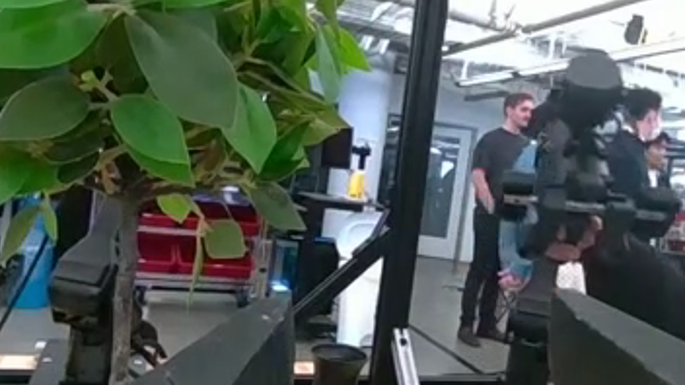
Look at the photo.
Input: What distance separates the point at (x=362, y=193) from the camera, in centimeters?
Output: Roughly 366.1 centimeters.
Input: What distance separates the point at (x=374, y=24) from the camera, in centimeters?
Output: Roughly 438.8 centimeters.
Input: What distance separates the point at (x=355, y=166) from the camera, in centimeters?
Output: Roughly 360.3 centimeters.
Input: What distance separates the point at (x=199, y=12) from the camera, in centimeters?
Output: Roughly 22.6 centimeters.
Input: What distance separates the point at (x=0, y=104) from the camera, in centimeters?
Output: Roughly 22.5 centimeters.
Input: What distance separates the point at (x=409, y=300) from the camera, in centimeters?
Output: Roughly 81.1 centimeters.
